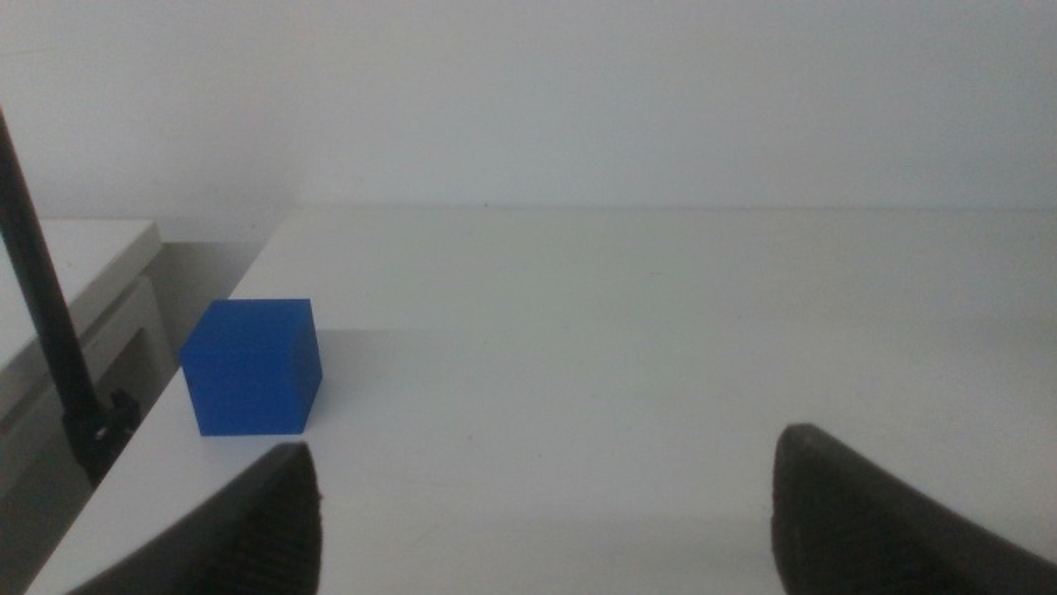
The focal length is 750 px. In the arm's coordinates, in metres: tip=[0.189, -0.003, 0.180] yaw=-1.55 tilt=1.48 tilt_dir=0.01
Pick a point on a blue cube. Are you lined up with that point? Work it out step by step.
Blue cube: pixel (251, 367)
Spot straight below the gripper: below the picture
Gap right in the picture ≈ -0.135 m
Gap up in the picture ≈ 0.220 m
Picture right, in the arm's axes = (cos(yaw), sin(yaw)) = (cos(-1.55), sin(-1.55)) = (0.021, -1.000)
Picture up, in the arm's axes = (-sin(yaw), cos(yaw)) = (1.000, 0.021)
Move = gap right * picture right + gap up * picture up = -0.135 * (0.021, -1.000) + 0.220 * (1.000, 0.021) = (0.217, 0.140) m
New position = tip + move = (0.189, -0.003) + (0.217, 0.140) = (0.406, 0.137) m
Length of the move = sqrt(0.217^2 + 0.140^2) = 0.258 m
Lined up (within 0.02 m)? 0.258 >= 0.02, so no
